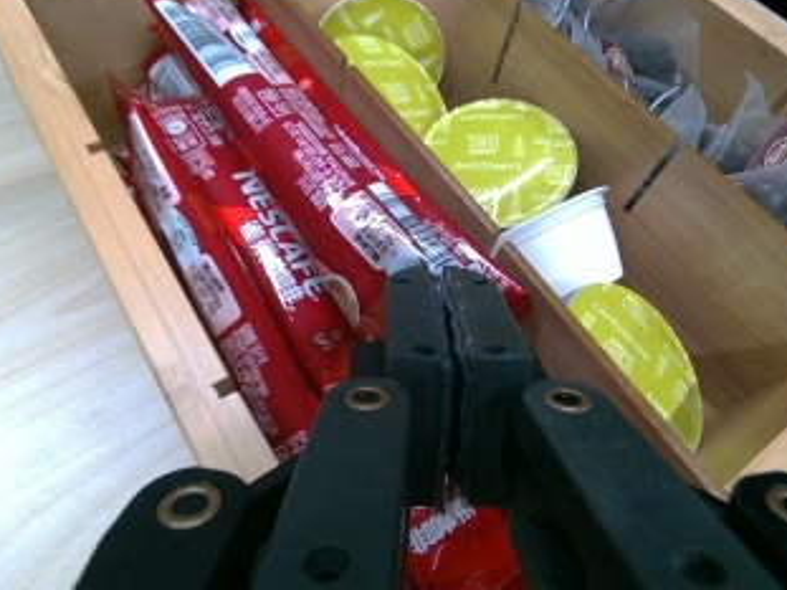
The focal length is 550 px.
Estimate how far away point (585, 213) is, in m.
0.164
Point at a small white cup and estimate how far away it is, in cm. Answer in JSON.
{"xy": [565, 241], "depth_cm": 16.0}
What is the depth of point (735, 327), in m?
0.165
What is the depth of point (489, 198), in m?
0.178
